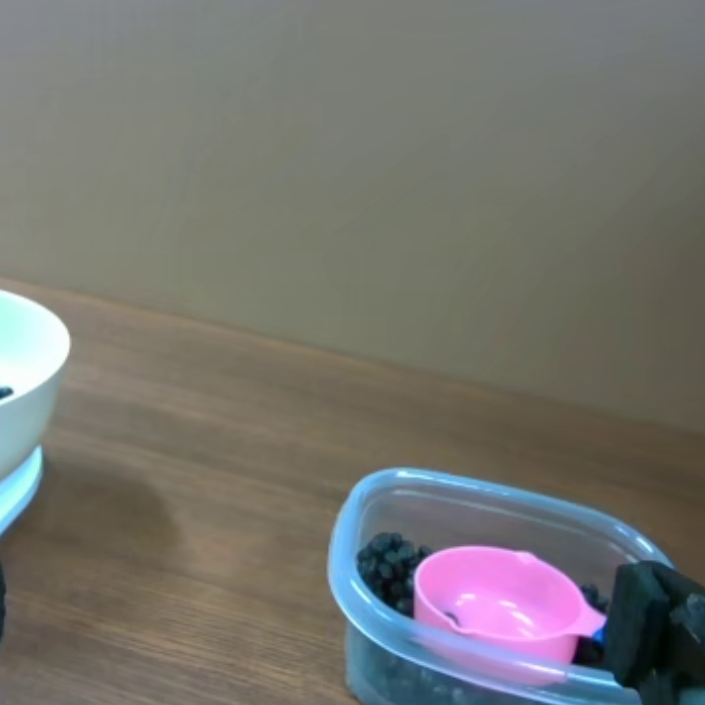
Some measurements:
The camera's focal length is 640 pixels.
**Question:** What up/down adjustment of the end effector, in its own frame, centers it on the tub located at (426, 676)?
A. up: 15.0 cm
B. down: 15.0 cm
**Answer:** B

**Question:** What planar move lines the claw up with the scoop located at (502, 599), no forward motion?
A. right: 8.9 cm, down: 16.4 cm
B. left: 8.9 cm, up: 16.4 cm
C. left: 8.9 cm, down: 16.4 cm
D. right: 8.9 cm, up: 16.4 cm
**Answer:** A

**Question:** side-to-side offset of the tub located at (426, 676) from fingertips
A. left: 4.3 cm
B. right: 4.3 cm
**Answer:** B

